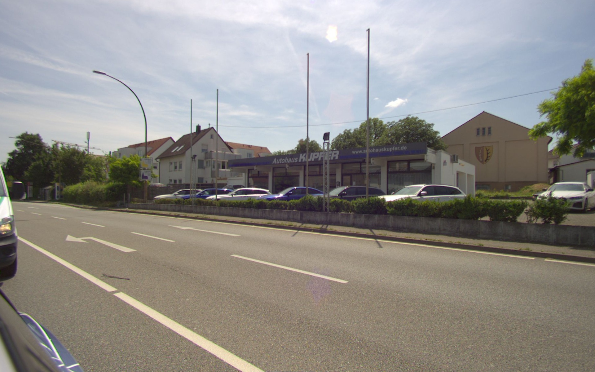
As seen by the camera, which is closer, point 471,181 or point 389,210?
point 389,210

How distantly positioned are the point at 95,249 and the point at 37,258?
1167mm

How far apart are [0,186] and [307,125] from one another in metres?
10.2

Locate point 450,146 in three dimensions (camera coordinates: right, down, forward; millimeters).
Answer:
(25702, -6108, 50567)

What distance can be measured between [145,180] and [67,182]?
39933 millimetres

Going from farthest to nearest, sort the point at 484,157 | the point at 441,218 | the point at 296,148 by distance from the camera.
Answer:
1. the point at 296,148
2. the point at 484,157
3. the point at 441,218

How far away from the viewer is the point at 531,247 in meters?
6.85

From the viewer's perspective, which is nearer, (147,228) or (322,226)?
(322,226)

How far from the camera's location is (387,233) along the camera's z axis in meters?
9.40

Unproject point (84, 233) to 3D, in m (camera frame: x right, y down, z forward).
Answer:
(-7.54, 1.70, 11.21)

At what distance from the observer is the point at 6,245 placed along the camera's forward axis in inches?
193

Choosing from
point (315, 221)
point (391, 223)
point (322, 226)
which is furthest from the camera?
point (315, 221)

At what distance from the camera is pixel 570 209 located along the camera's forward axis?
7341 millimetres

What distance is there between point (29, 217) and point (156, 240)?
15.8 m

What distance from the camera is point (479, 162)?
48.1m

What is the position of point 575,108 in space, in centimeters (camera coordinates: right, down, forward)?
(650, -171, 709)

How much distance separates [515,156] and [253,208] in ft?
152

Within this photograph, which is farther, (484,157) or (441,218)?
(484,157)

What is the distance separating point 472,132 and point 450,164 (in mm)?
31772

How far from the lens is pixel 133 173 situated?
26.4 m

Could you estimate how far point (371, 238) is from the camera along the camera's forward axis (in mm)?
8913

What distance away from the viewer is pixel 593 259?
227 inches

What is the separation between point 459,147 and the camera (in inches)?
1960
